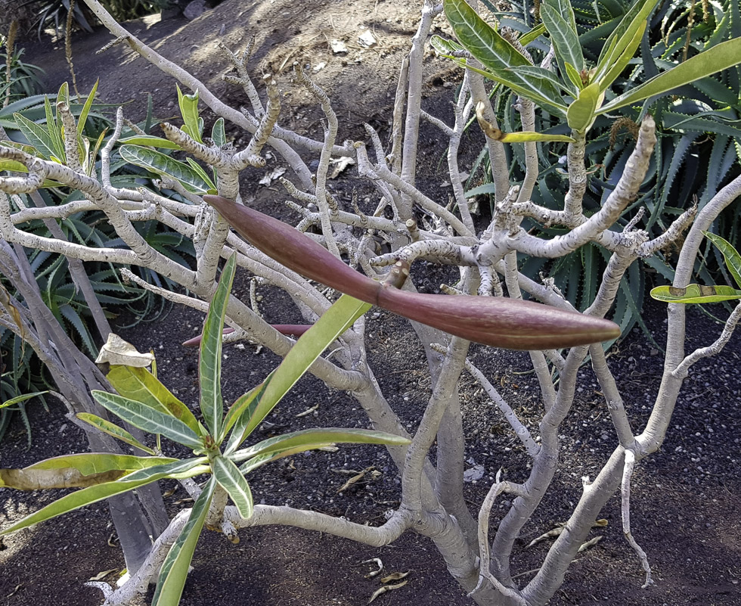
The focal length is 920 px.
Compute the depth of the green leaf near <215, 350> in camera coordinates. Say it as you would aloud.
fifty-one centimetres
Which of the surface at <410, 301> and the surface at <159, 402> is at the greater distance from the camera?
the surface at <159, 402>
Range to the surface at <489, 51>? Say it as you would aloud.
forty-three centimetres
